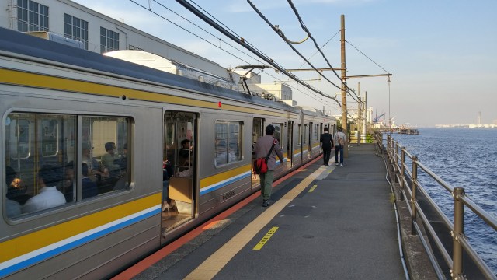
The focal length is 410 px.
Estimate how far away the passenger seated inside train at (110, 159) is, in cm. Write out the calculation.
Edge pixels: (106, 142), (114, 177)
Real size ≈ 38.5 cm
Size in the image = √((114 - 106)² + (177 - 142)²) = 36 px
Distance = focal length · real size / size in the image = 410 · 38.5 / 36 = 438.5 cm
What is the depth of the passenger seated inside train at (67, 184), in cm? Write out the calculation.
Edge pixels: (68, 162), (67, 202)
Real size ≈ 37.5 cm
Size in the image = √((68 - 67)² + (202 - 162)²) = 40 px
Distance = focal length · real size / size in the image = 410 · 37.5 / 40 = 384.4 cm
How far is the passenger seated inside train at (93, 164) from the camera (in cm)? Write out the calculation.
Edge pixels: (89, 144), (90, 179)
Real size ≈ 35.0 cm
Size in the image = √((90 - 89)² + (179 - 144)²) = 35 px
Distance = focal length · real size / size in the image = 410 · 35.0 / 35 = 410.0 cm
